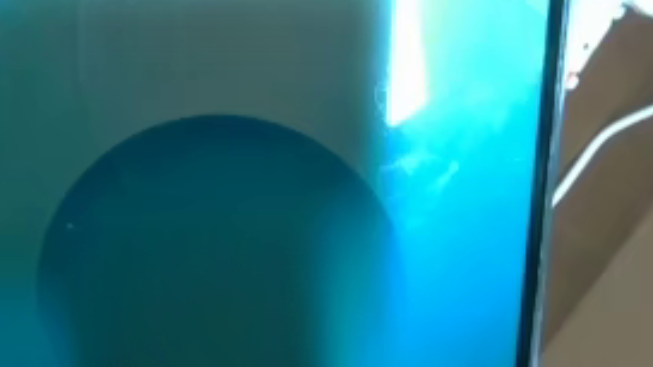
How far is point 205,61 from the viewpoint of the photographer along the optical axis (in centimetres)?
7.9

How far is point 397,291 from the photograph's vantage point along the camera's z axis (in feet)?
0.28

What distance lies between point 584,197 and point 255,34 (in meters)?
0.71

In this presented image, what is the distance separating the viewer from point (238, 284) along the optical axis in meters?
0.08

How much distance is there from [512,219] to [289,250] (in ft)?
0.08

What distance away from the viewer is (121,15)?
0.08m

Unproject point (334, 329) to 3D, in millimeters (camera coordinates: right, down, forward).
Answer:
(1, 16, 86)

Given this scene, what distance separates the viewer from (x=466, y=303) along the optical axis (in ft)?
0.28

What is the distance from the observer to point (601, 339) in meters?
0.89

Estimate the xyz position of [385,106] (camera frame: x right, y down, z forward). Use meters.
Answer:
(0.006, -0.008, 0.082)

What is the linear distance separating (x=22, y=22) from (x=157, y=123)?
0.055ft

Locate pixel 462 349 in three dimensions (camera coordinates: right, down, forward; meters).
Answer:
(0.015, 0.018, 0.088)

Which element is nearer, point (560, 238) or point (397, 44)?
point (397, 44)

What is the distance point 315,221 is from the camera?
0.273ft

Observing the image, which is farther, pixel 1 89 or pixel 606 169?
pixel 606 169

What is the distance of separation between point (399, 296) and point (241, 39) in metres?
0.03

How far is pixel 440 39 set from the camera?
0.268 ft

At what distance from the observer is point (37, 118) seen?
3.04 inches

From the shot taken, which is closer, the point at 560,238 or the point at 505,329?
the point at 505,329

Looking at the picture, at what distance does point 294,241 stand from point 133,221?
0.02 m
